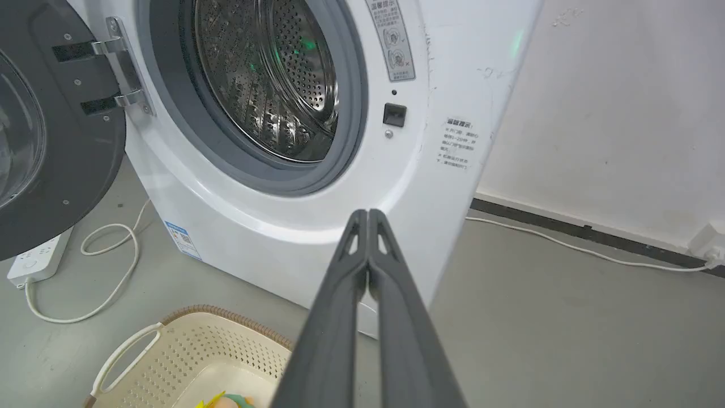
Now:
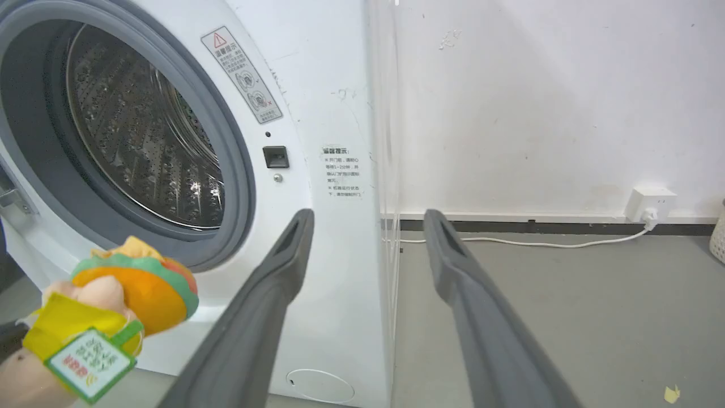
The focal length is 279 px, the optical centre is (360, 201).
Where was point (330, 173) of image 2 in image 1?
[446, 142]
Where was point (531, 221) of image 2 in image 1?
[587, 227]
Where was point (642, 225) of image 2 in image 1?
[703, 262]
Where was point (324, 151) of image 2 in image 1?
[448, 121]
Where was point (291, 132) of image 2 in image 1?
[421, 96]
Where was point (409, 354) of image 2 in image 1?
[436, 315]
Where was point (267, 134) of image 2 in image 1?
[394, 91]
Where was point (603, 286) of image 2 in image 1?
[640, 308]
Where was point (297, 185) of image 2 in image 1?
[405, 145]
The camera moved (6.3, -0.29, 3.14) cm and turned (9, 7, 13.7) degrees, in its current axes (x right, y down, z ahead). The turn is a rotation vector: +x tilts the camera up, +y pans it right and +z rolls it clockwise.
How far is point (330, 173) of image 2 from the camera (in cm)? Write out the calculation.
In image 1: (446, 142)
Lens distortion: small
Corrected for the turn = (446, 142) rotated by (-9, -7, -13.7) degrees = (398, 174)
Parallax in x = 398 − 330 = 68 px
Pixels from centre = 398 − 360 = 38 px
Depth = (focal length × move right − pixels from centre × move ahead) ÷ parallax = (279 × 6.3 − 38 × 3.14) ÷ 68 = (1757.7 − 119.32) ÷ 68 = 1638.38 ÷ 68 = 24.1 cm
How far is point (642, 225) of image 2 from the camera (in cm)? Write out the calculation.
In image 1: (703, 262)
Lens distortion: too large to triangulate
Depth by eye ≈ 75.5 cm
